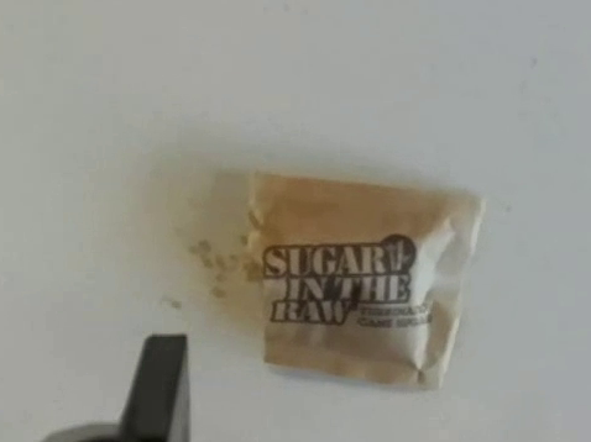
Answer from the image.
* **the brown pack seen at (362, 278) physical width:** 5.3 centimeters
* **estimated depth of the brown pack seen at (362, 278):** 20.9 centimeters
